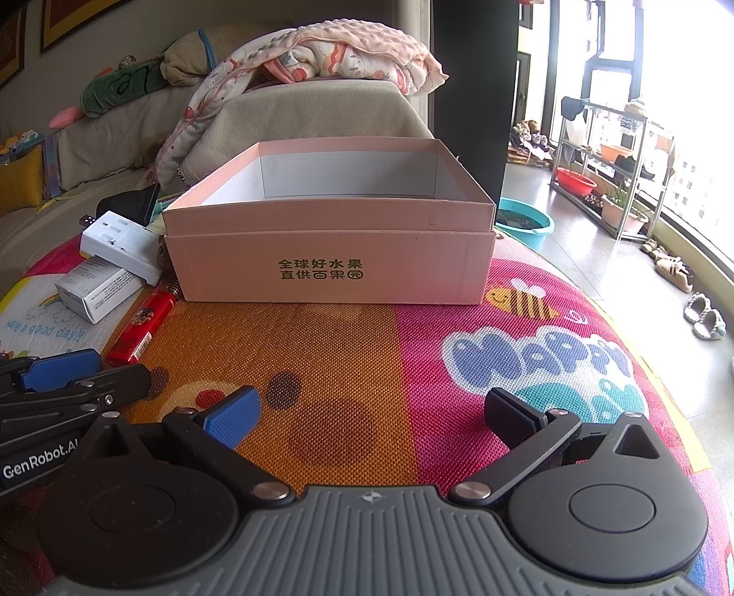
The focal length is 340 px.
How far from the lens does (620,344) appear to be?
201mm

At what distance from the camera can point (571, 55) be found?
2.07 m

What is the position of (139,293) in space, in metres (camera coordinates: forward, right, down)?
(0.221, -0.180, -0.012)

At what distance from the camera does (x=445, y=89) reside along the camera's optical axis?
77.5cm

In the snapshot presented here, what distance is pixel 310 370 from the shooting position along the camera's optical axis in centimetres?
16.9

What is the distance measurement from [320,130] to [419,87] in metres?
0.25

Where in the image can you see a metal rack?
(610, 174)

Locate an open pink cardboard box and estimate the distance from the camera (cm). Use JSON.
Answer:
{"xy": [330, 256], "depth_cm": 18.8}

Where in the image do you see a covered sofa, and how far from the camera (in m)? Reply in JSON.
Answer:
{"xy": [321, 114], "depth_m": 0.386}

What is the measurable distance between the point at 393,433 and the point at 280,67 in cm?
47.8

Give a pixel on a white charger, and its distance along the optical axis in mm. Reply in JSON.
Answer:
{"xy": [121, 243], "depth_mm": 203}

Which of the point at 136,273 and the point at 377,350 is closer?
the point at 377,350

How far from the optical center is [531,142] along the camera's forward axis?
2.76 metres

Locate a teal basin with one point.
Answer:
(523, 222)

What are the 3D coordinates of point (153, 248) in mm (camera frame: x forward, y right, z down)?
(225, -171, -48)

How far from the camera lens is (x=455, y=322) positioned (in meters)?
0.20

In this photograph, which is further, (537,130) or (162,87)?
(537,130)

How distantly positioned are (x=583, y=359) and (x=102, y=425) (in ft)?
0.73

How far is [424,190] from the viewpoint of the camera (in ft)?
1.16

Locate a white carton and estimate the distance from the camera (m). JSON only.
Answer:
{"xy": [96, 284], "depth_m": 0.188}

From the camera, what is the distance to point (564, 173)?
211.0cm

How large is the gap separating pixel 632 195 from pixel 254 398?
2.09m

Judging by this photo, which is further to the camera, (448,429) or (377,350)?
(377,350)
